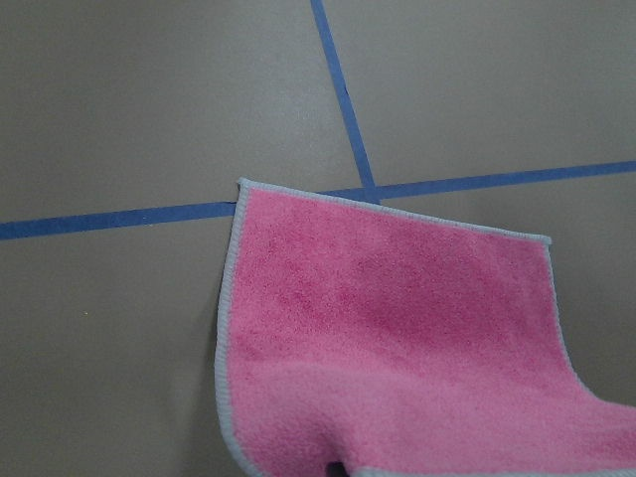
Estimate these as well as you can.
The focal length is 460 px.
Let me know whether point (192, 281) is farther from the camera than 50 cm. no
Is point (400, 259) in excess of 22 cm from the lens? yes
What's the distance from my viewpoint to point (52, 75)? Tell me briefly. Point (52, 75) appears at a camera distance of 29.2 cm.
